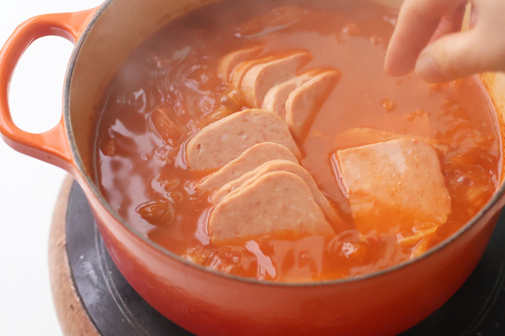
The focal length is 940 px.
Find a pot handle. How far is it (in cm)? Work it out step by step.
Location: (5, 72)
Endpoints: (27, 154), (42, 15)
Size in the image = sqrt((42 - 27)^2 + (154 - 15)^2) = 140 px
True size ≈ 6.5 cm
Distance from the camera = focal length * true size / size in the image = 940 * 6.5 / 140 = 43.6 cm
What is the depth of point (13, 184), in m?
0.588
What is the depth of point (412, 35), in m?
0.409
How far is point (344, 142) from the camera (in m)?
0.500
